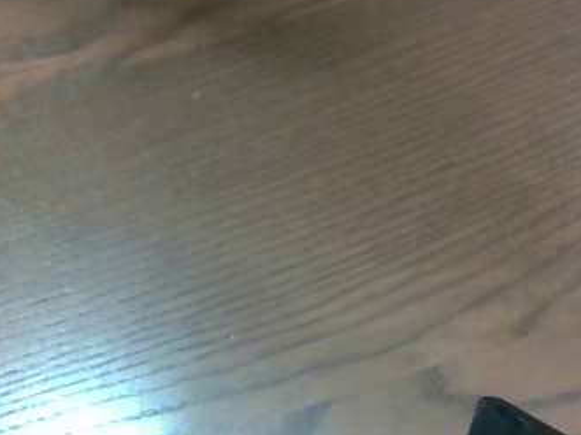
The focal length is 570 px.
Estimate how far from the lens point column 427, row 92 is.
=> About 11.2 inches.
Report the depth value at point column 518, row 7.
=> Depth: 11.5 inches.
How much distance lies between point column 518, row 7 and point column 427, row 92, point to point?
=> About 2.3 inches.
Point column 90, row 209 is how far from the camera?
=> Maybe 9.9 inches.
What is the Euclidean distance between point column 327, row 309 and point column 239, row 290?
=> I get 1.7 inches.
